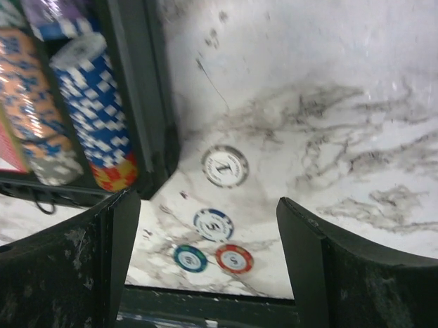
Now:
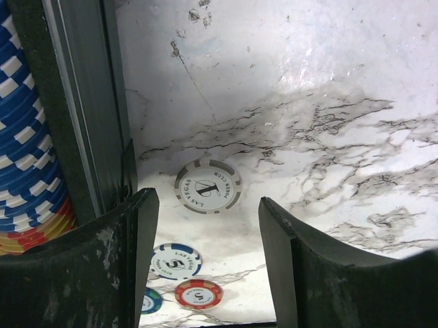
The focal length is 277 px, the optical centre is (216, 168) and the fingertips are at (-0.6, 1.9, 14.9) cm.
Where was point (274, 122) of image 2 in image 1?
[270, 109]
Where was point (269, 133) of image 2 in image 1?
[268, 117]
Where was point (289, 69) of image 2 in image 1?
[274, 70]
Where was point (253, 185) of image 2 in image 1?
[263, 161]
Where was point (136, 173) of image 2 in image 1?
[180, 149]
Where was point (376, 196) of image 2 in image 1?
[372, 173]
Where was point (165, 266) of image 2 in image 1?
[206, 228]
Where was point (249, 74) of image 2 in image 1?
[247, 76]
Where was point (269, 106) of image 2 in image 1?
[264, 98]
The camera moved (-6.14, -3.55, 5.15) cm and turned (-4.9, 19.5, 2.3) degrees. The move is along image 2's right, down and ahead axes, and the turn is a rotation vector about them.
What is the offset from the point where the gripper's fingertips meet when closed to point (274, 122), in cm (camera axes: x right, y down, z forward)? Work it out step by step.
In image 1: (270, 109)
Lens distortion: small
With the camera's turn undone = (270, 109) rotated by (4.9, -19.5, -2.3) degrees = (172, 84)
Parallax in x = 172 − 274 = -102 px
Pixels from centre = 172 − 216 = -44 px
Depth = (focal length × move right − pixels from centre × move ahead) ÷ parallax = (277 × (-6.14) − (-44) × 5.15) ÷ (-102) = (-1700.78 − (-226.6)) ÷ (-102) = -1474.18 ÷ (-102) = 14.5 cm
Right of the camera = (x − centre x) × depth ÷ focal length = (274 − 216) × 14.5 ÷ 277 = 3.0 cm
Down from the camera = (y − centre y) × depth ÷ focal length = (122 − 168) × 14.5 ÷ 277 = -2.4 cm
From the fingertips = (right, down, depth) − fingertips = (3.0, -2.4, 14.5) − (-0.6, 1.9, 14.9) = (3.6, -4.3, -0.4) cm
Between the fingers? no
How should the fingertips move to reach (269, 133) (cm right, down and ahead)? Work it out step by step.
In image 1: (268, 117)
Lens distortion: small
With the camera's turn undone = (268, 117) rotated by (4.9, -19.5, -2.3) degrees = (170, 92)
Parallax in x = 170 − 269 = -99 px
Pixels from centre = 170 − 216 = -46 px
Depth = (focal length × move right − pixels from centre × move ahead) ÷ parallax = (277 × (-6.14) − (-46) × 5.15) ÷ (-99) = (-1700.78 − (-236.9)) ÷ (-99) = -1463.88 ÷ (-99) = 14.8 cm
Right of the camera = (x − centre x) × depth ÷ focal length = (269 − 216) × 14.8 ÷ 277 = 2.8 cm
Down from the camera = (y − centre y) × depth ÷ focal length = (133 − 168) × 14.8 ÷ 277 = -1.9 cm
From the fingertips = (right, down, depth) − fingertips = (2.8, -1.9, 14.8) − (-0.6, 1.9, 14.9) = (3.4, -3.8, -0.1) cm
Between the fingers? no
